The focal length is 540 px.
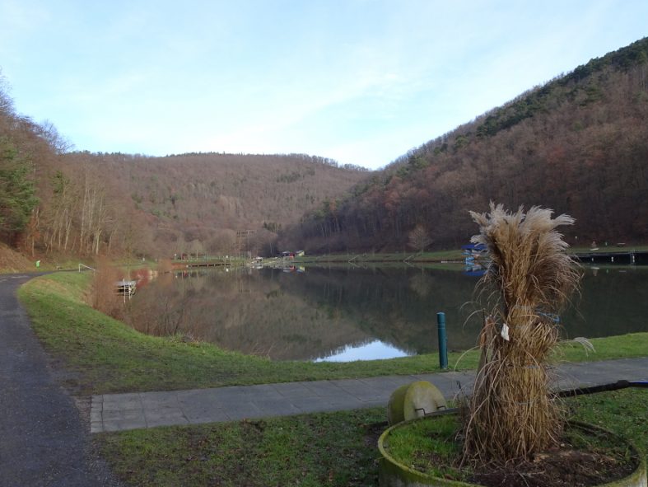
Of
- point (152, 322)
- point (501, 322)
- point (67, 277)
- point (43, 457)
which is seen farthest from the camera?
point (67, 277)

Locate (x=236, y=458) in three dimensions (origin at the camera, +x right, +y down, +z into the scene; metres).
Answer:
(-0.77, 1.91, 4.80)

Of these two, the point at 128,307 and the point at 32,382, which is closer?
the point at 32,382

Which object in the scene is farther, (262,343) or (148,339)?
(262,343)

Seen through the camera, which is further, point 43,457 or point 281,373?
point 281,373

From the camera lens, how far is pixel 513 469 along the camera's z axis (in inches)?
138

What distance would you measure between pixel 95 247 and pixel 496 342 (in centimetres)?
6917

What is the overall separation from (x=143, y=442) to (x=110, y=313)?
18.2 metres

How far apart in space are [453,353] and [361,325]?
1299 cm

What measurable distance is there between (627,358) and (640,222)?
7668 centimetres

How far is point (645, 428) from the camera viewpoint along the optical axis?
218 inches

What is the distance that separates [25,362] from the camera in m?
9.06

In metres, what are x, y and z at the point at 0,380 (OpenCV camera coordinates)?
(-4.64, 1.96, 7.71)

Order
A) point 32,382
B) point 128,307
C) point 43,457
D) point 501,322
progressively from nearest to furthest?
point 501,322 < point 43,457 < point 32,382 < point 128,307

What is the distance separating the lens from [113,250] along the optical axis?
242 feet

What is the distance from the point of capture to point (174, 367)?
9353mm

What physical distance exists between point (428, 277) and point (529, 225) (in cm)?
5283

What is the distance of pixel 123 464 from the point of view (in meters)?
4.62

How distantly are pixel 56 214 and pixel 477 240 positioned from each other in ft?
195

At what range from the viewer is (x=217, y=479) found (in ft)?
14.2

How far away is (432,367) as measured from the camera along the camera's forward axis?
9261 millimetres

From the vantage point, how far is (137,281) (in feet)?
154

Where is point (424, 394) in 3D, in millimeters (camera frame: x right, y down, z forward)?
(952, 1432, 5162)
